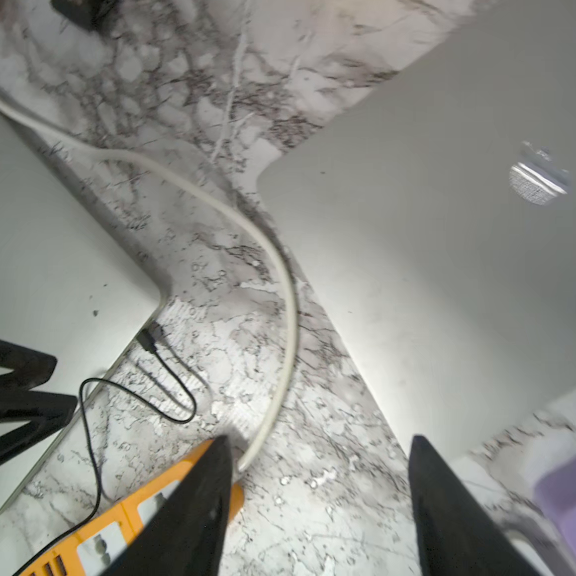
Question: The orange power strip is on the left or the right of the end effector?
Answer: left

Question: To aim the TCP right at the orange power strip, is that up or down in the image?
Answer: down

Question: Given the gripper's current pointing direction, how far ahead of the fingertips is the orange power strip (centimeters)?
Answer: 6 cm

